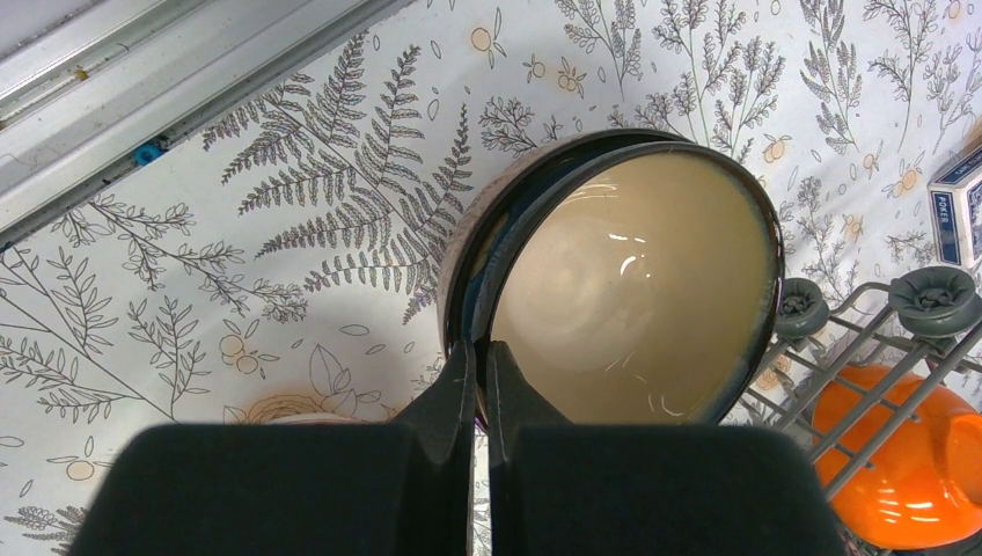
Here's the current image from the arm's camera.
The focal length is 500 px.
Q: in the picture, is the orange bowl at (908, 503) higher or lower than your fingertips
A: Lower.
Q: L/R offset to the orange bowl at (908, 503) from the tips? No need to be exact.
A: Right 242 millimetres.
